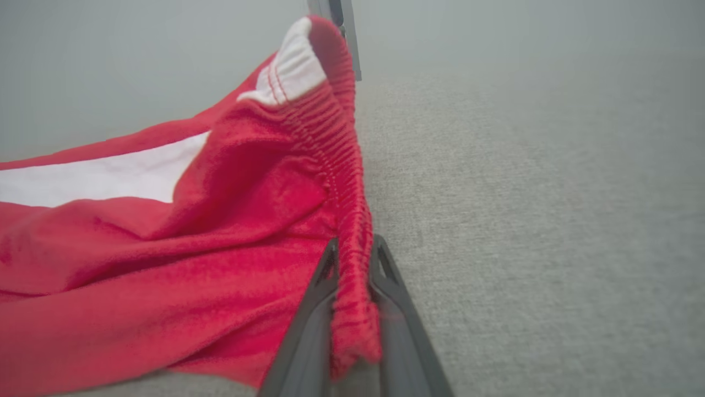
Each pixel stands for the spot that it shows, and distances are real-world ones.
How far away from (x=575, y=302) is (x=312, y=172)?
0.324 feet

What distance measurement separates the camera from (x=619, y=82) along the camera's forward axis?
179 mm

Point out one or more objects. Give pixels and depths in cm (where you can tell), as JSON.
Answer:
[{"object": "cloth", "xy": [164, 265], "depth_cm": 10.8}, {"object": "waistband", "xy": [352, 259]}]

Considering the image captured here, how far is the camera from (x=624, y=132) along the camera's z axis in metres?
0.137

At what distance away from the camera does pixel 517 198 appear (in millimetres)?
114

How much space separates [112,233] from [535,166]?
0.203m

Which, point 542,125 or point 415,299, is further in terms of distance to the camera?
point 542,125

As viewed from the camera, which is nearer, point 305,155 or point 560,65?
point 305,155

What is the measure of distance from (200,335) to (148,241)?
0.162 feet

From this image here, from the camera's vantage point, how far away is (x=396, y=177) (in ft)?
0.445

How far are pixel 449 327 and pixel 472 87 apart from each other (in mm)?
189

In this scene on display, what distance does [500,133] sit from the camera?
0.493 ft

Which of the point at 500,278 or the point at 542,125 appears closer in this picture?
the point at 500,278

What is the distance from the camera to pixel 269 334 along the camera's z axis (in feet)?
0.294

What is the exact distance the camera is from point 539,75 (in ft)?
0.662

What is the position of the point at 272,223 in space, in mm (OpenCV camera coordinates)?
(-33, 1, 112)

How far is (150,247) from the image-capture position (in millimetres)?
108

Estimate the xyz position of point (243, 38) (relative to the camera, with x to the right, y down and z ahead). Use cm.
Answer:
(-19.5, -32.9, 48.0)
